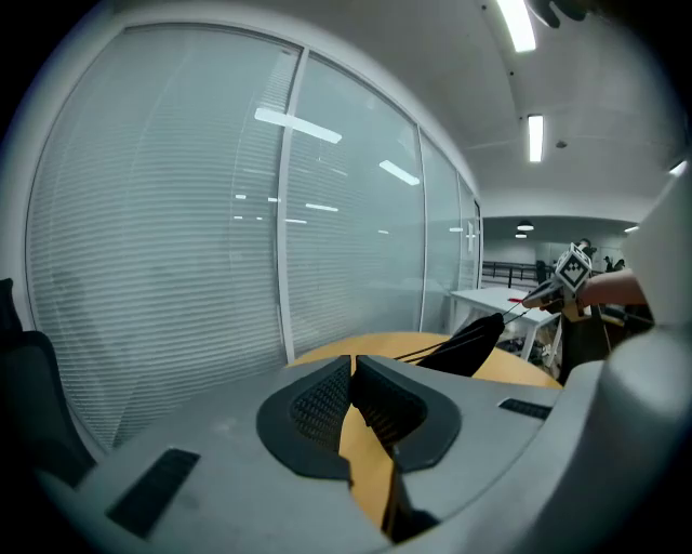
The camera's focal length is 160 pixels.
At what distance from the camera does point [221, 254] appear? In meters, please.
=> 0.441 meters
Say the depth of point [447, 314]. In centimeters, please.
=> 170.6 centimeters
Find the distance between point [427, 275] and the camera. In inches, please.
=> 50.8 inches
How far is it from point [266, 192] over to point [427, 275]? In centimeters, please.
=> 126.7 centimeters
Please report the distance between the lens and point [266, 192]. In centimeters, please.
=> 50.3 centimeters
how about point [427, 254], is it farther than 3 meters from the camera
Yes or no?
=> no
